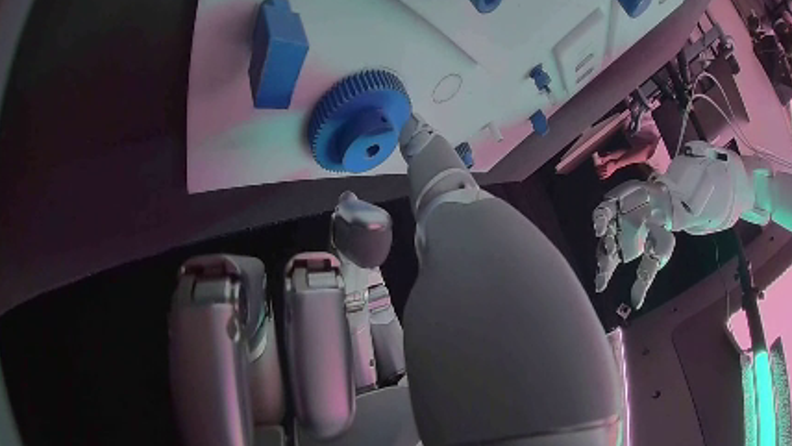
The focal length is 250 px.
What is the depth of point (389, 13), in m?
0.088
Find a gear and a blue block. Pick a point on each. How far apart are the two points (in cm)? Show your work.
Gear: at (361, 119), depth ≈ 11.4 cm
Blue block: at (274, 47), depth ≈ 5.2 cm
Difference across the image ≈ 1.2 cm
Depth difference = 11.4 − 5.2 = 6.2 cm
Total distance = √(difference across the image² + depth difference²) = √(1.2² + 6.2²) = 6.3 cm
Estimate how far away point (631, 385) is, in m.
1.489
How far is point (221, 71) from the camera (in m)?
0.067
